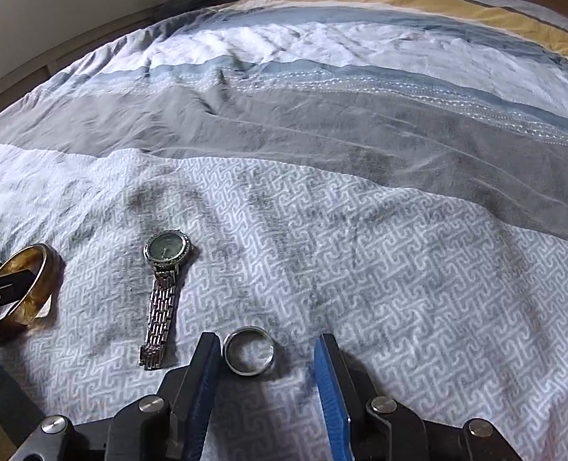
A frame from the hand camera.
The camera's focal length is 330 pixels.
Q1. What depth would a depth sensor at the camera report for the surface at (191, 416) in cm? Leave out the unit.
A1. 7

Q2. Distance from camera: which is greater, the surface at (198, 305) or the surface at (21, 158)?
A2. surface at (21, 158)

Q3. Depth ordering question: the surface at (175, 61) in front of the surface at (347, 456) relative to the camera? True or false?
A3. false

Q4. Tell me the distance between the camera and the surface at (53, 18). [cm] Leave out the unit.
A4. 94

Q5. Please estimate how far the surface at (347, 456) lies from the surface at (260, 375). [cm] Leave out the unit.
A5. 5

